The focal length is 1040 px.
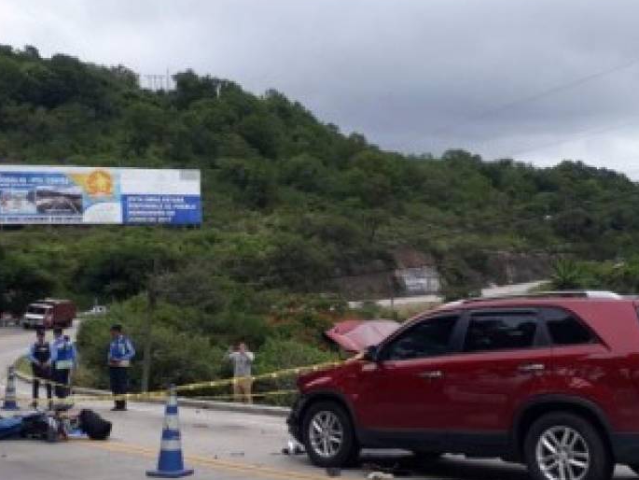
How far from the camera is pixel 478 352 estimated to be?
10515 mm

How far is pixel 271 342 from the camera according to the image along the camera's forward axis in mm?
37541

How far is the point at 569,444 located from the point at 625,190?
227 feet

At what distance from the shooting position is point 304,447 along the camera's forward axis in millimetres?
12497

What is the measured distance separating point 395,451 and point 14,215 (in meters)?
66.7

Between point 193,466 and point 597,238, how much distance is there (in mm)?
68956

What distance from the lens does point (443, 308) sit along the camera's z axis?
11024 millimetres

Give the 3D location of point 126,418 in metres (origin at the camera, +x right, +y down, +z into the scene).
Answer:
(-3.53, 3.27, 18.77)

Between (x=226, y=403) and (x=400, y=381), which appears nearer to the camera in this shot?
(x=400, y=381)

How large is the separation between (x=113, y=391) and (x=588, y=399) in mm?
12722

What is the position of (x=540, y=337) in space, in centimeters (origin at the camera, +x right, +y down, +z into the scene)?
(213, 95, 1015)

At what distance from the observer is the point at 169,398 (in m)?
11.5

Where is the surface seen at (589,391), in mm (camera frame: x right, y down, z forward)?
(2443, 1379, 9533)

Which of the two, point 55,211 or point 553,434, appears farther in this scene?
point 55,211

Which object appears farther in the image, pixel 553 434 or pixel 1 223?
pixel 1 223

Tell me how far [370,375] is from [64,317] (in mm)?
50600

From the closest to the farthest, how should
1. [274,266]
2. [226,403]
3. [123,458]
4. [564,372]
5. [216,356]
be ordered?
[564,372] → [123,458] → [226,403] → [216,356] → [274,266]

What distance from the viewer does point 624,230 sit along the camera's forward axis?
7394cm

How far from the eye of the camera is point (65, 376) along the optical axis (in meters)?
19.1

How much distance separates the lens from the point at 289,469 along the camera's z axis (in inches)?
469

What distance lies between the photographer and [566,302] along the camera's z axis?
10.2 metres

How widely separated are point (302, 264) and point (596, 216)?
2141cm

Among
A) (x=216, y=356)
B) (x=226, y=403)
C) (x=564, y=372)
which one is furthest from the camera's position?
(x=216, y=356)
